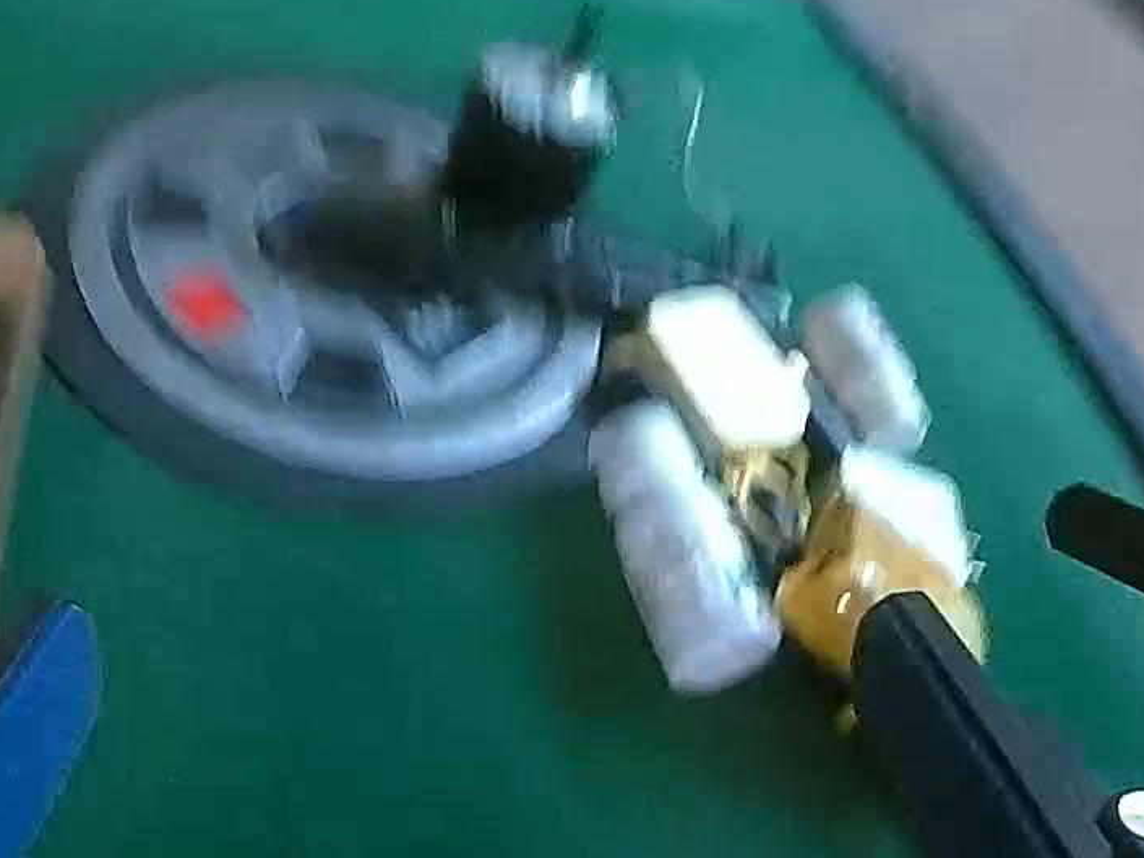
will need to grip the bottle at (690, 573), how wide is it I'd put it at 34 mm.
Range to the bottle at (690, 573)? 258 mm or so.
